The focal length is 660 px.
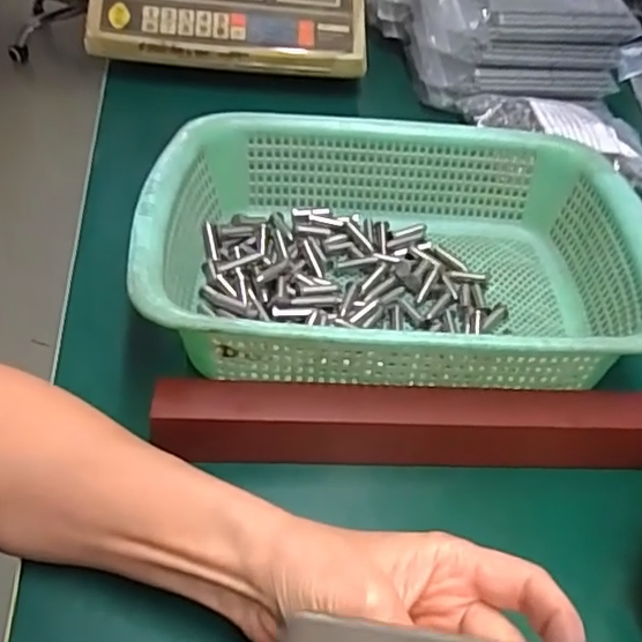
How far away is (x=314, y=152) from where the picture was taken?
18.75 inches

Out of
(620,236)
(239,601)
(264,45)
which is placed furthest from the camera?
(264,45)

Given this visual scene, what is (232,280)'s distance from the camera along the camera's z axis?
0.420 meters

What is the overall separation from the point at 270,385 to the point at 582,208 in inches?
10.10

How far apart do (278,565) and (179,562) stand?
4.9 centimetres

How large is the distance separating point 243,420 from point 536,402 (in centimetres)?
15.6

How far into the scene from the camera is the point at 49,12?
226.0 cm

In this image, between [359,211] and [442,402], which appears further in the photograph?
[359,211]

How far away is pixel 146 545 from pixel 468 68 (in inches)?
20.67

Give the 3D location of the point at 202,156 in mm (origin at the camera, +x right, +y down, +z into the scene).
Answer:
(-76, -107, 445)

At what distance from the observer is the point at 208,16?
2.049 feet

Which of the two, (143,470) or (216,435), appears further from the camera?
(216,435)

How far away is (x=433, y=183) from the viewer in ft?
1.598

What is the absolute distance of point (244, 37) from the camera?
0.628 m

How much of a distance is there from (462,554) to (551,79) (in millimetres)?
542

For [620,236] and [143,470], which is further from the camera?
[620,236]

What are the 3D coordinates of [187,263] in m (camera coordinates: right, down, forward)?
(-0.088, -0.037, 0.453)

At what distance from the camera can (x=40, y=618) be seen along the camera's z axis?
285mm

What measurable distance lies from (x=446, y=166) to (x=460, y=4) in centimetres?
23.2

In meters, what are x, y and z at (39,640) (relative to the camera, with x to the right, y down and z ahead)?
(-0.118, 0.135, 0.280)

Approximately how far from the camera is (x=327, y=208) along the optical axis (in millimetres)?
499

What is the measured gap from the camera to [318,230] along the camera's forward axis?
0.480 m

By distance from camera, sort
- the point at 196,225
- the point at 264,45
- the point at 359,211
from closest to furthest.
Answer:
the point at 196,225
the point at 359,211
the point at 264,45
